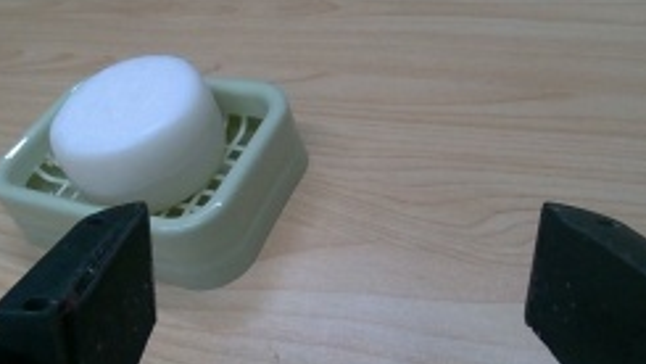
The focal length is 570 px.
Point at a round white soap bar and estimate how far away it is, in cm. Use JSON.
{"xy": [138, 125], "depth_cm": 20.7}
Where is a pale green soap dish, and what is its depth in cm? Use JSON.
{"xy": [212, 230], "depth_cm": 19.9}
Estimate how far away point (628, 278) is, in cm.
7.8
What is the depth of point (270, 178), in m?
0.221
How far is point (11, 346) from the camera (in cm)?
6.9
